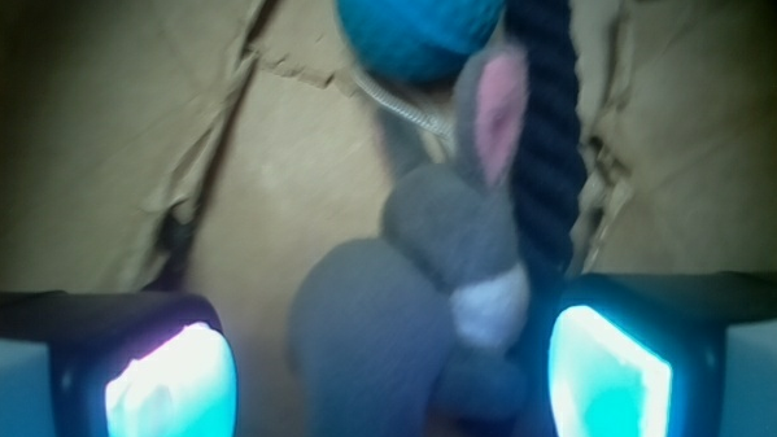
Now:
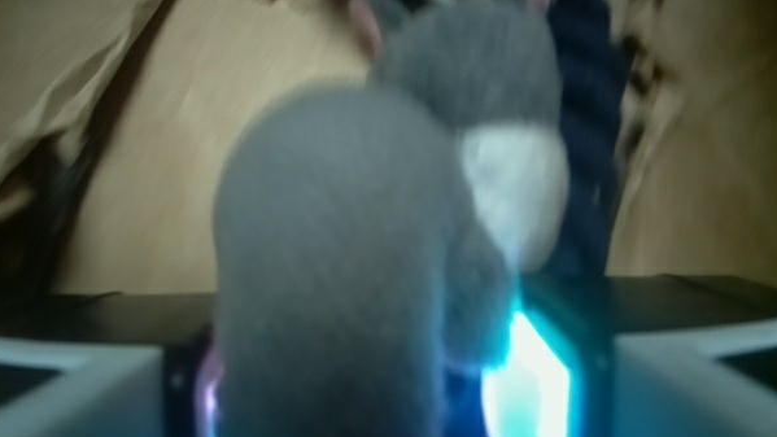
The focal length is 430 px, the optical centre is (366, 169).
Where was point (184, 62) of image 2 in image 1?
[261, 138]
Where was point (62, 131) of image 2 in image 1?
[181, 201]
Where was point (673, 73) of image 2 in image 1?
[628, 165]
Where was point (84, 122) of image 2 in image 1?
[196, 193]
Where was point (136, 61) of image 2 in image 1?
[223, 136]
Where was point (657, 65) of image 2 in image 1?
[616, 158]
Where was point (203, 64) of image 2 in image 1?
[275, 139]
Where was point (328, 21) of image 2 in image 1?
[370, 107]
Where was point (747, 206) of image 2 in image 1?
[675, 262]
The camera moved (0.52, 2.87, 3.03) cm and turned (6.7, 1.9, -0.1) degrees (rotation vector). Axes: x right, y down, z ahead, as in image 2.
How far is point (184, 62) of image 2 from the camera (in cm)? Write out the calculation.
In image 1: (261, 138)
Lens distortion: small
With the camera's turn undone = (261, 138) rotated by (-6.7, -1.9, 0.1) degrees = (246, 188)
Disparity in y = 188 - 62 = 126 px
Pixels from centre = 188 - 169 = 19 px
Depth = (focal length * move down - pixels from centre * move ahead) / disparity = (430 * 2.87 - 19 * 3.03) / 126 = (1234.1 - 57.57) / 126 = 1176.53 / 126 = 9.3 cm
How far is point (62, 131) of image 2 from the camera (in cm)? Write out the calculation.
In image 1: (181, 201)
Lens distortion: too large to triangulate
Estimated depth ≈ 7.9 cm
